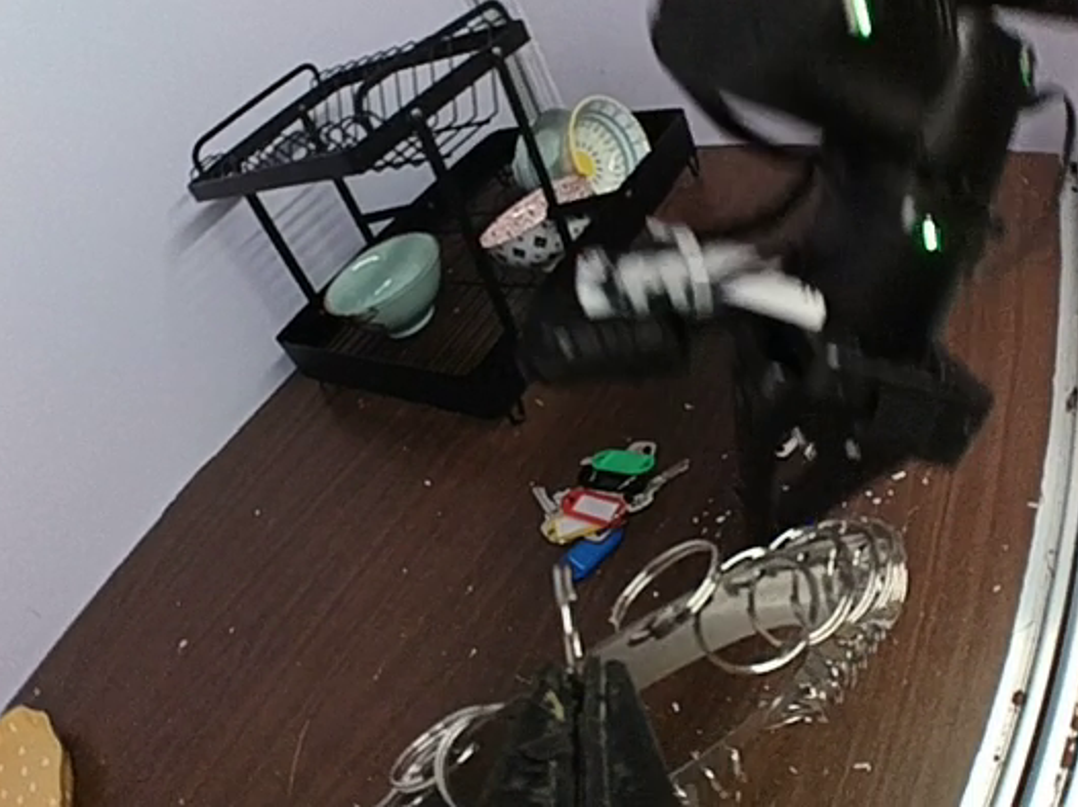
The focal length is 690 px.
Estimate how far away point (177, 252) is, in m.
0.603
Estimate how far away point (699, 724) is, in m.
0.310
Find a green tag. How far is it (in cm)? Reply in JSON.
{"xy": [626, 463], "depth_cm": 45.4}
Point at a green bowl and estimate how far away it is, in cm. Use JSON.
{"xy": [384, 295], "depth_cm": 64.0}
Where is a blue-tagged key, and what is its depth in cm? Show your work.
Position in the image: (589, 551)
Opposite edges: (573, 570), (613, 529)
Apparent span = √((613 − 573)² + (570 − 529)²) = 57 px
Physical span ≈ 3.6 cm
Depth = focal length × physical span / apparent span = 690 × 3.6 / 57 = 43.6 cm
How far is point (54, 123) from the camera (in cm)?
48.3
